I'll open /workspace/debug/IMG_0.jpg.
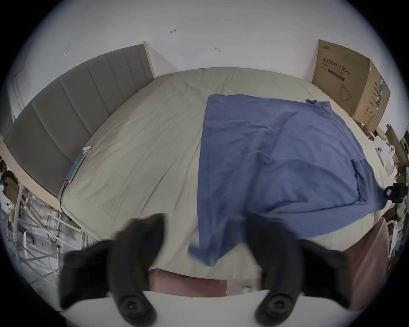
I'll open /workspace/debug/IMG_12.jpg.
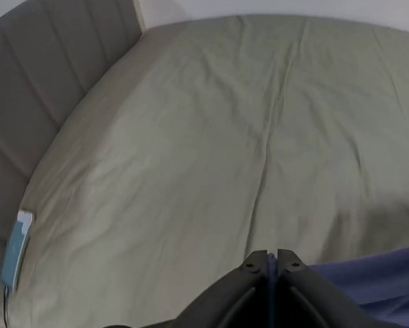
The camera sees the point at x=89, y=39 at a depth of 60.7 cm.
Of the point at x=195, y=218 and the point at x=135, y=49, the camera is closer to the point at x=195, y=218.
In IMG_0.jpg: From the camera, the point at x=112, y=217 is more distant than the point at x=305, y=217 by 3.5 cm.
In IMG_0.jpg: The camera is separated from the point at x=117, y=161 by 25.6 cm.
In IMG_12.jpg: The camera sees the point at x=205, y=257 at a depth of 26.6 cm.
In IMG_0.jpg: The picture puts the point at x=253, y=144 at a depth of 23.8 cm.
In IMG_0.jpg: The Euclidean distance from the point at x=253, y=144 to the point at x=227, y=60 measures 94.4 cm.
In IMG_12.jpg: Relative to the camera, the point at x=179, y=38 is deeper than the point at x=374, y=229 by 51.0 cm.
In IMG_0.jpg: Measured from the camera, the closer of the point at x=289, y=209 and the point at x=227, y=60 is the point at x=289, y=209.
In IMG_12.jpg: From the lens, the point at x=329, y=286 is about 6.4 cm away.
